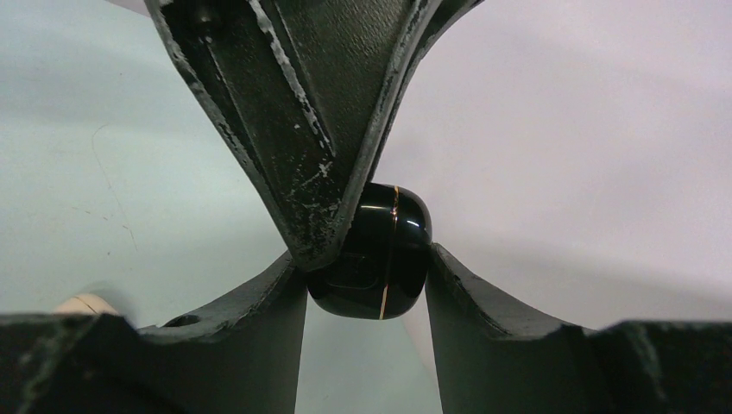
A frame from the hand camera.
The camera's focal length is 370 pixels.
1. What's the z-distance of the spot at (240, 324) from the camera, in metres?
0.070 metres.
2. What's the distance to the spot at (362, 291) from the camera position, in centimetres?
12.5 centimetres.
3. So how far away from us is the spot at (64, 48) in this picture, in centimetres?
44.1 centimetres.
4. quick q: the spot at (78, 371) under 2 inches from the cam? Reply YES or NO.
YES.
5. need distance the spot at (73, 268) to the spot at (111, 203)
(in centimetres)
8.3 centimetres.
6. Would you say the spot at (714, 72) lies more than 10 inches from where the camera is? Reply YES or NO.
YES.
